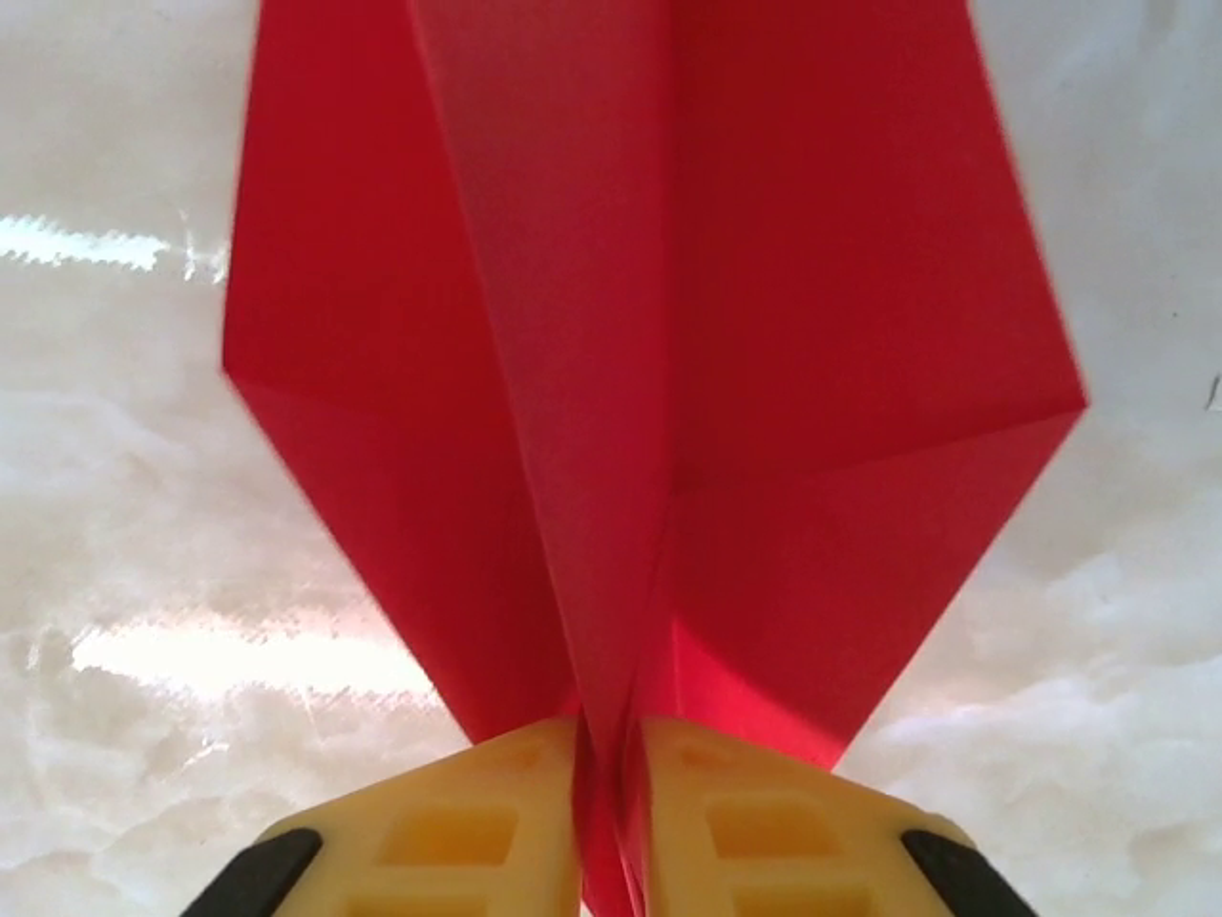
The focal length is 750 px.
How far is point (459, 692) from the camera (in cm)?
11.1
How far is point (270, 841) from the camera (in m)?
0.062
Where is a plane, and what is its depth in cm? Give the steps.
Pixel: (650, 363)
Edge pixels: (283, 458), (1049, 458)
Size in the image = 1049 - 283 = 766 px
True size: about 10.5 cm
Depth = focal length * true size / size in the image = 750 * 10.5 / 766 = 10.3 cm
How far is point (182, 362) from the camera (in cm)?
9.5
